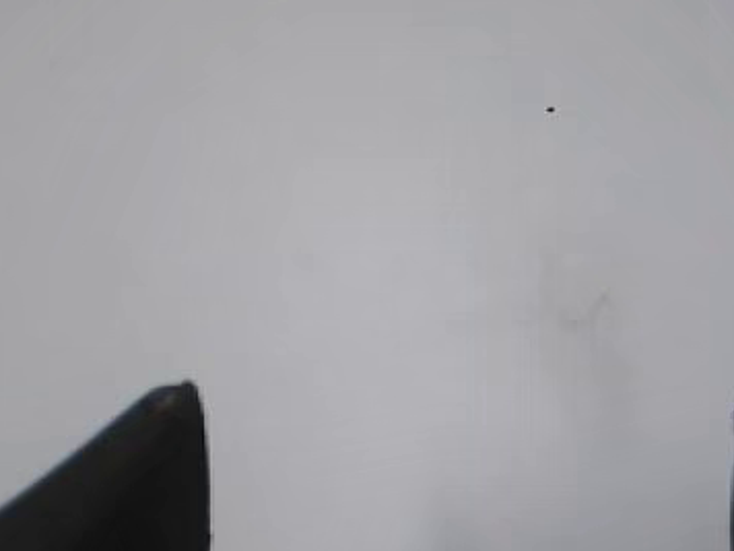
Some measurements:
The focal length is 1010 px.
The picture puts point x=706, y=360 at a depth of 29.8 centimeters.
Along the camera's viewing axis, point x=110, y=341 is 31.9 centimeters out.
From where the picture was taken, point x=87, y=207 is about 33.1 centimeters away.
